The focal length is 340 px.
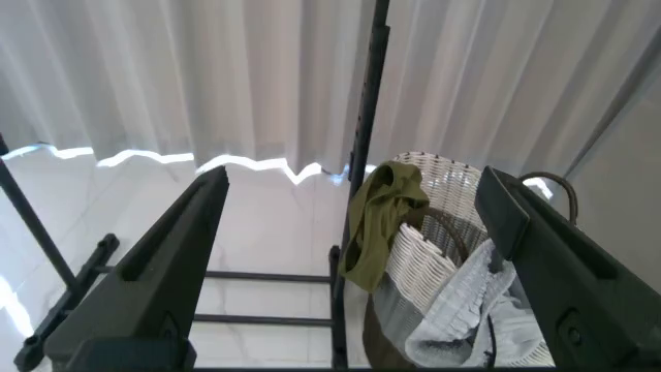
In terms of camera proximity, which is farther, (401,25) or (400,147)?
(400,147)

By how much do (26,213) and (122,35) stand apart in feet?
2.49

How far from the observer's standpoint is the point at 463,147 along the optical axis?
149.2 centimetres

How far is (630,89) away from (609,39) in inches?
8.12

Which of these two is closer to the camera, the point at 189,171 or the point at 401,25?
the point at 401,25

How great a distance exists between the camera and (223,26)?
3.871 feet

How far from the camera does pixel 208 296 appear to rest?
96.8cm

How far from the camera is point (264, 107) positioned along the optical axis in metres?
1.37

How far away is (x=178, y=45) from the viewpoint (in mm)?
1185

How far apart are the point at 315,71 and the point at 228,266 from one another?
29.62 inches

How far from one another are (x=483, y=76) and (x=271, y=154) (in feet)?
3.05

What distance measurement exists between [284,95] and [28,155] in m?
1.12

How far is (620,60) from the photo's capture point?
1.24m

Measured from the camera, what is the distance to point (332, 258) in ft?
3.62

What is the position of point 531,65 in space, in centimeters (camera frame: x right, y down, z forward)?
(78.8, -46.4, 127.2)

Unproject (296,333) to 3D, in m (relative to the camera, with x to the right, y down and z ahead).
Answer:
(-0.080, 0.399, 0.909)

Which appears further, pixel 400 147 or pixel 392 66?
pixel 400 147

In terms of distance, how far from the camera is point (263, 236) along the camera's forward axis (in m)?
1.19

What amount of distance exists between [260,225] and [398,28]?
0.85 metres

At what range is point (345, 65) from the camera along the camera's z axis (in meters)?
1.21

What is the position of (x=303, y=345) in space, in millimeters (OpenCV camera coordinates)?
(-62, 420, 882)
